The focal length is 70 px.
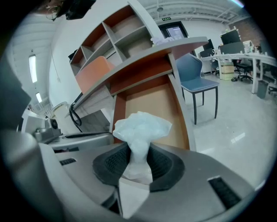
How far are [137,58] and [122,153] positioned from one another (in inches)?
6.34

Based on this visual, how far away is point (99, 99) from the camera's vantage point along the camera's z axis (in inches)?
9.32

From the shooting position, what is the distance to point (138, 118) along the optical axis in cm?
9.5

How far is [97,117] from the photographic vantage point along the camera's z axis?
755 millimetres

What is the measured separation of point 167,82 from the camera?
199 mm

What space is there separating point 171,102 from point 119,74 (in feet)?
0.55

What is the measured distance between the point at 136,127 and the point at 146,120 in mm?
17

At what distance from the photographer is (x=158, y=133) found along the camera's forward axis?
90 mm

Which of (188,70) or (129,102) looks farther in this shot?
(188,70)

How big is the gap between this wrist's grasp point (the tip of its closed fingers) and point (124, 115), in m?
0.14

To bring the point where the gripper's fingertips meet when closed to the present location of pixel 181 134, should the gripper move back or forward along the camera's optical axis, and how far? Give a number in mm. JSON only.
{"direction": "forward", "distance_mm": 31}

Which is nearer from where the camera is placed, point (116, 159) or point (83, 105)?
point (116, 159)

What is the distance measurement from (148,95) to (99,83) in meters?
0.16

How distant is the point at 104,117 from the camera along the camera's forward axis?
2.839 feet

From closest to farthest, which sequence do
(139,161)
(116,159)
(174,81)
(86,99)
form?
(116,159)
(139,161)
(174,81)
(86,99)

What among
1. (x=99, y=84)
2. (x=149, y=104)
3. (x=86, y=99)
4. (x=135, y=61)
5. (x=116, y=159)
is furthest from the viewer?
(x=86, y=99)

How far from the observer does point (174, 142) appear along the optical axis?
13.8cm

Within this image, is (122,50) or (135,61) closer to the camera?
(135,61)

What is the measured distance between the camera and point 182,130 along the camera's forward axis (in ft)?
0.42

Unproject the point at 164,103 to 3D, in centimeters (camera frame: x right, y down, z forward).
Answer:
(7.4, -1.7, 18.8)

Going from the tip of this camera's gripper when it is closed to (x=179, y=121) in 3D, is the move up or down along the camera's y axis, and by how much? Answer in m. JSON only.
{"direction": "up", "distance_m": 0.020}

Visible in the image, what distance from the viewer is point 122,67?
0.397 feet

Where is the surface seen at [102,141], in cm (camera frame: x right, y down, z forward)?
(-5.7, 5.2, 8.6)

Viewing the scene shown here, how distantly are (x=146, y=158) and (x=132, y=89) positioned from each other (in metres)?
0.21

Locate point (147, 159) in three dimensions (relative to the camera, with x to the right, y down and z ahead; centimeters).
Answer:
(1.2, 8.2, 8.8)

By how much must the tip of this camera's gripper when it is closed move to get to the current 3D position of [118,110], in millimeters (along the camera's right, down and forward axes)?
(-64, -47, 101)

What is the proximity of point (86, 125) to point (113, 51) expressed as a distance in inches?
31.77
